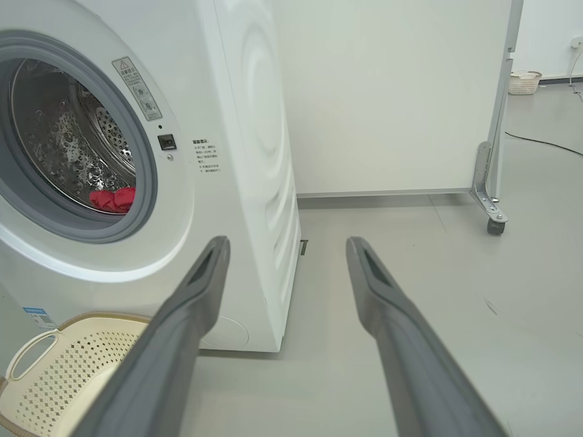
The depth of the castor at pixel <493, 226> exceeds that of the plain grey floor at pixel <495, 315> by twenty-three centimetres.
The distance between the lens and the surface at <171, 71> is thirty-four centimetres.
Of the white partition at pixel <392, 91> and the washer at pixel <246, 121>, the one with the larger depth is the white partition.
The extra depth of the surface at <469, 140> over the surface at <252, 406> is thirty-nine centimetres.
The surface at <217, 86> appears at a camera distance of thirty-five centimetres.
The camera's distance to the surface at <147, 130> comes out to forty centimetres.
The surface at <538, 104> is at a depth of two hundred three centimetres.
